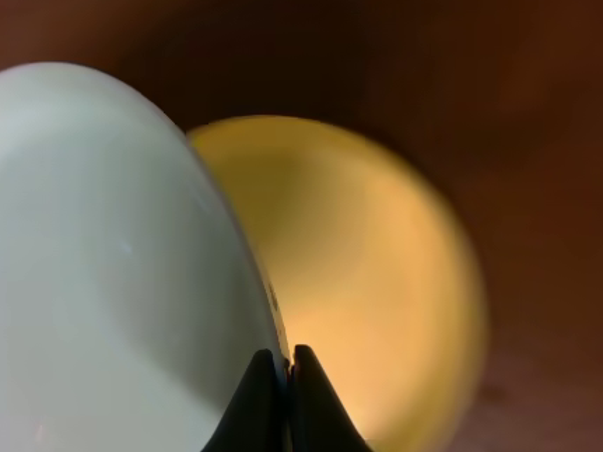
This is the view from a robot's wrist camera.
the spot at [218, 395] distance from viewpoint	106mm.
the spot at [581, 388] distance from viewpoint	207mm.
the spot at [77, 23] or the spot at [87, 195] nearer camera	The spot at [87, 195].
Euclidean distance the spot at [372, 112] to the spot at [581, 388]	154mm.
